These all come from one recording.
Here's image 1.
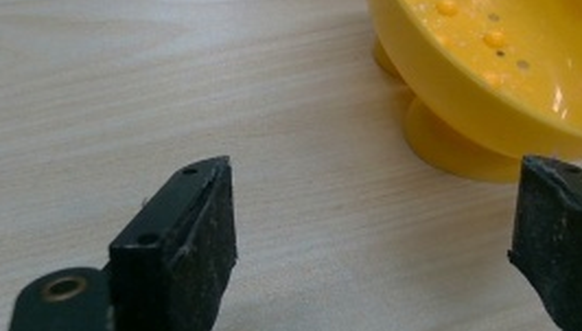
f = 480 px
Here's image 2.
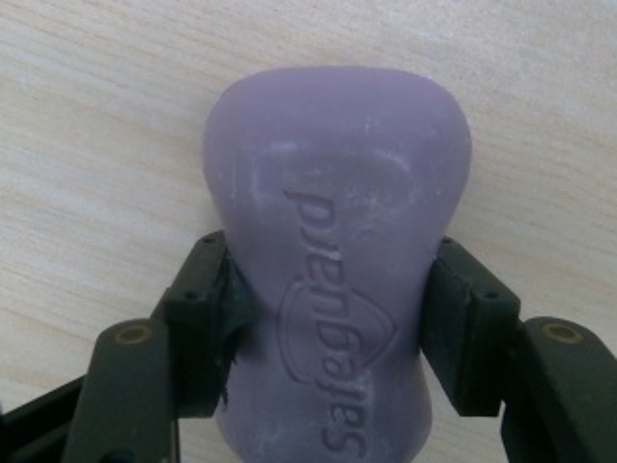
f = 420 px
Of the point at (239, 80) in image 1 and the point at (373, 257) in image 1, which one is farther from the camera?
I'd go with the point at (239, 80) in image 1.

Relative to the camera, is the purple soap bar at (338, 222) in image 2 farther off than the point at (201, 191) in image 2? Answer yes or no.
no

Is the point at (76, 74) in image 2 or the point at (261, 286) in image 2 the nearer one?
The point at (261, 286) in image 2 is closest.

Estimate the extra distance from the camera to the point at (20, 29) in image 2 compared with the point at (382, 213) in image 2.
Approximately 2.3cm.

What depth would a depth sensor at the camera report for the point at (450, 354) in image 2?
Estimated at 7.6cm.

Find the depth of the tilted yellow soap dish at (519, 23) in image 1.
Roughly 15.8cm from the viewpoint.

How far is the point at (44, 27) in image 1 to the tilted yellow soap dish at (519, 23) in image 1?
17.5cm

